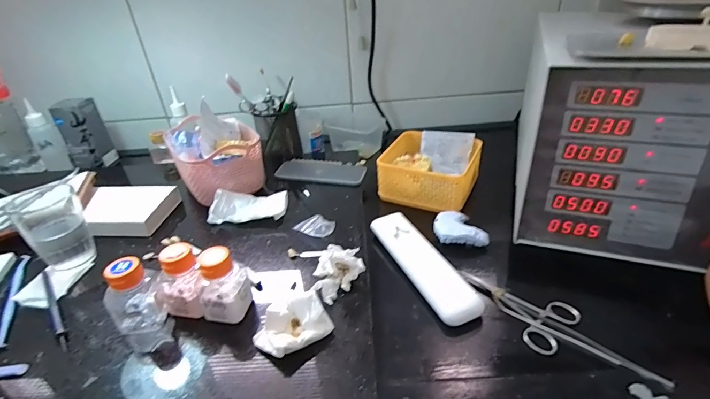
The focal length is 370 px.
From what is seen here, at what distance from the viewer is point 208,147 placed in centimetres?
54.6

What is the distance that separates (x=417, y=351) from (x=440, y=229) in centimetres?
17.1

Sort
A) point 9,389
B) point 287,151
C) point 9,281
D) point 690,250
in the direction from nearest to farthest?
point 9,389 → point 690,250 → point 9,281 → point 287,151

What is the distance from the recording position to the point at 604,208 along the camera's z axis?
0.391 m

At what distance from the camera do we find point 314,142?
0.691 metres

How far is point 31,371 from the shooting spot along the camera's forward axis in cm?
34.1

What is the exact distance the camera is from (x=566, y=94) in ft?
1.202

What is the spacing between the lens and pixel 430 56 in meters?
0.759

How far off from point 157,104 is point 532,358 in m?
0.885

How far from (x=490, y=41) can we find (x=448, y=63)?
89mm

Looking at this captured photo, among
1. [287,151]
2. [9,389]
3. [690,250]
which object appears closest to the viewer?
[9,389]

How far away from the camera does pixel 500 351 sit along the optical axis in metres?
0.355

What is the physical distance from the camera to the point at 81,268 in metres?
0.452

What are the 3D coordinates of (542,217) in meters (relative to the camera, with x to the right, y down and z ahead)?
(0.207, 0.020, 0.417)

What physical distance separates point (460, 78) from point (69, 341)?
77.0cm

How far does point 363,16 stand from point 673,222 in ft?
1.855

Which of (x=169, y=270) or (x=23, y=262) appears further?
(x=23, y=262)

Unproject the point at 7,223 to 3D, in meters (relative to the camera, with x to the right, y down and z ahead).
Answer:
(-0.482, 0.034, 0.510)

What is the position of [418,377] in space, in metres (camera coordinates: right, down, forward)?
(0.056, 0.158, 0.336)

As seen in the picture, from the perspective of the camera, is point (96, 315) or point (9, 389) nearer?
point (9, 389)

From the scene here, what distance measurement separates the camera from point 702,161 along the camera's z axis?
1.141 feet

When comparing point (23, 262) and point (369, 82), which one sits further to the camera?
point (369, 82)

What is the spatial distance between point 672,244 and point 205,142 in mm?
575
